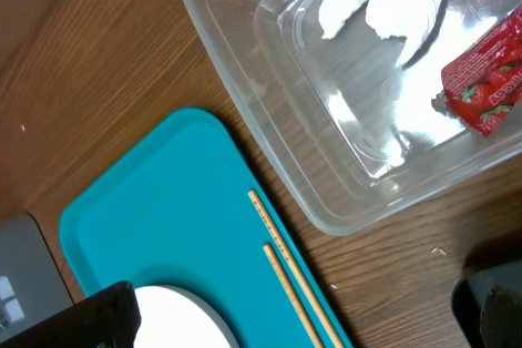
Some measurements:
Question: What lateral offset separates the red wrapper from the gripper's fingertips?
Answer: right 10.9cm

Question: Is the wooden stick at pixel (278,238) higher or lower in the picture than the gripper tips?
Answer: higher

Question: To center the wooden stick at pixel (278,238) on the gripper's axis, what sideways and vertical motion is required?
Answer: left 2.8cm, then down 12.4cm

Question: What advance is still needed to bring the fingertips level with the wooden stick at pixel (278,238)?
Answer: 20.3cm

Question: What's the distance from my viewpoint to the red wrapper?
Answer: 21.6cm

